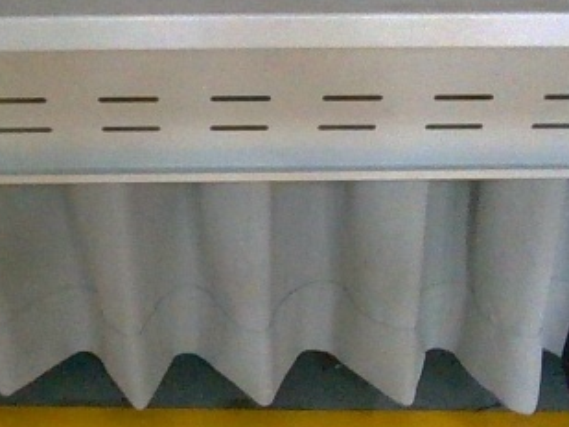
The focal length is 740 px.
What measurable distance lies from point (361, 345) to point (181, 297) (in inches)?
7.52

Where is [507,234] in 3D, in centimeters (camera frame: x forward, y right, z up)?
(73.4, 20.8, -1.9)

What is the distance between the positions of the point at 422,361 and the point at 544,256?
16.6cm

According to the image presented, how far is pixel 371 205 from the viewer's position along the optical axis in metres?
0.706

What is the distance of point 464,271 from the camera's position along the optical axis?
0.783 meters

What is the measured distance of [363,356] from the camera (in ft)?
2.542

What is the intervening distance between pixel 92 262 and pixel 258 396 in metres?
0.225

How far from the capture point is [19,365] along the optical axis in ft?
2.368

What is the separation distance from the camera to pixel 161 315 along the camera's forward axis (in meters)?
0.746

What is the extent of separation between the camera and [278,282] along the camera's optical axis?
0.754m

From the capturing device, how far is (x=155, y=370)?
744 mm

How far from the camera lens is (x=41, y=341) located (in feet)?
2.419

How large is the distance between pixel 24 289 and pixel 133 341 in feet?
0.403

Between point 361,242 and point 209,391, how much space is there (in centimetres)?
25.0

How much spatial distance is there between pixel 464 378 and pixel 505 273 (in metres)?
0.170

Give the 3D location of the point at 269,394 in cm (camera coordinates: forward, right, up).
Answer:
(78.4, -1.8, -19.0)

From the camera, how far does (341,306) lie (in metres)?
0.779

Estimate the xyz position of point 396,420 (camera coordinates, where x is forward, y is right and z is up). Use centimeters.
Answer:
(84.1, 12.0, -22.7)
